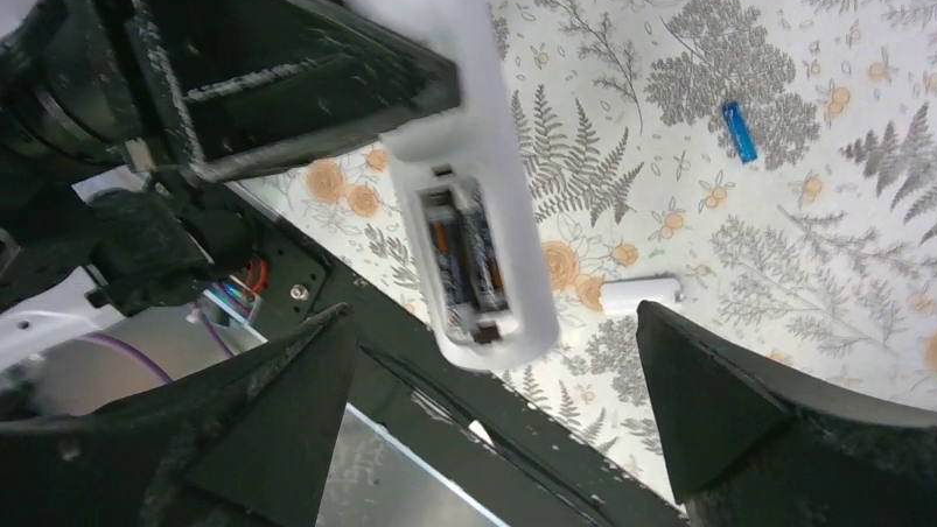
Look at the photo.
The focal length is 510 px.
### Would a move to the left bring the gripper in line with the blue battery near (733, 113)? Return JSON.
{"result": false}

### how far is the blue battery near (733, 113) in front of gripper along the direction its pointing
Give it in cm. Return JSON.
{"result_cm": 21.1}

